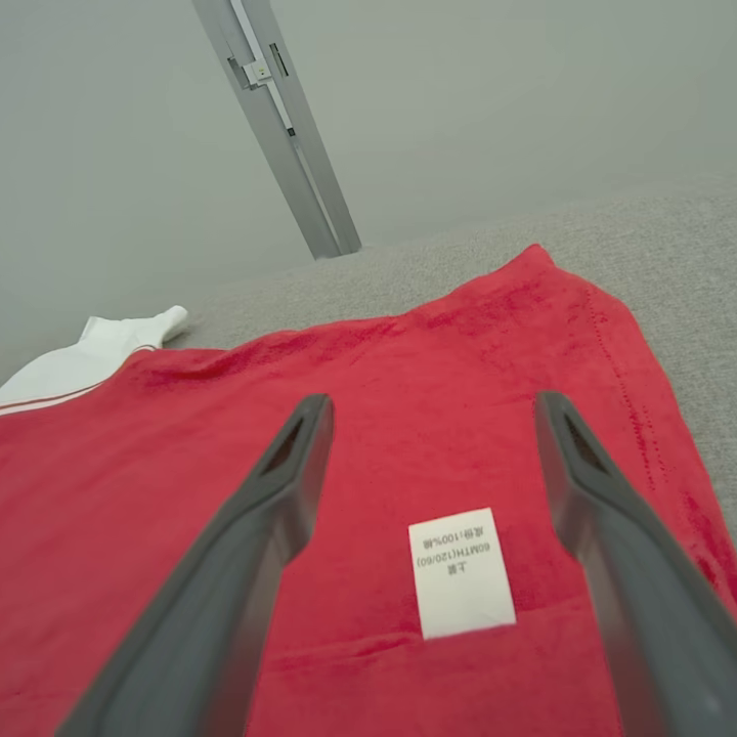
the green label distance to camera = Green label not visible
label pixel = (462, 574)
